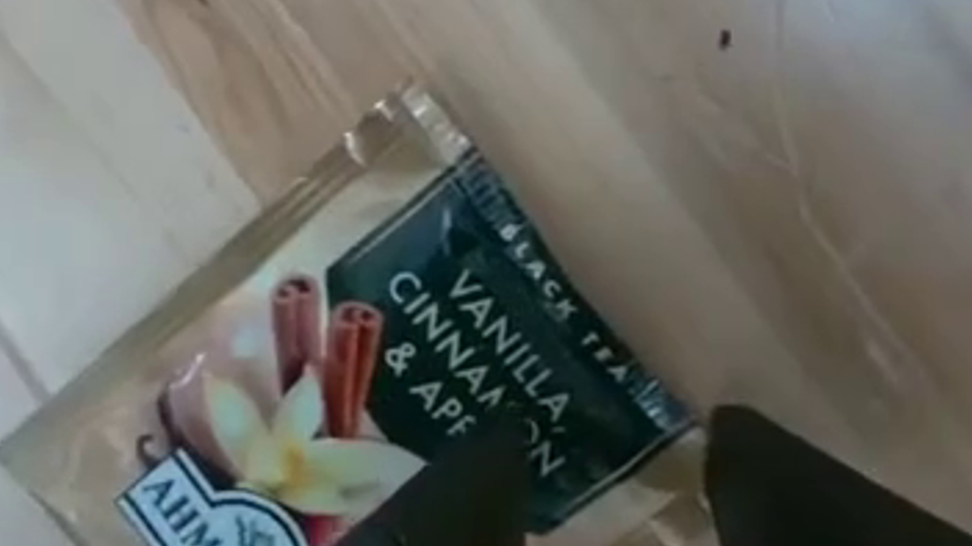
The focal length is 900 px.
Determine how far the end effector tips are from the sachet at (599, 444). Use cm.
1.1 cm
